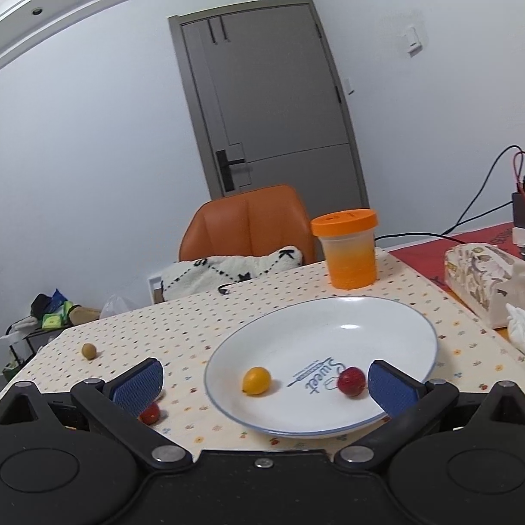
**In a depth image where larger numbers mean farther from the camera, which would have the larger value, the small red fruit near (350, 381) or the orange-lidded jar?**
the orange-lidded jar

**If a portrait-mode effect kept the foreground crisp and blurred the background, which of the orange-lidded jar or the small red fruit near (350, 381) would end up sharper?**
the small red fruit

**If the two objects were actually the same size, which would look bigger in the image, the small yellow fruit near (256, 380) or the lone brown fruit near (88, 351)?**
the small yellow fruit

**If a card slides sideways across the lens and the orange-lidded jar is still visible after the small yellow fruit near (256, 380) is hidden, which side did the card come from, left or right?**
left

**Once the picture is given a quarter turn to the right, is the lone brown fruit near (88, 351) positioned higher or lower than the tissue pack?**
higher

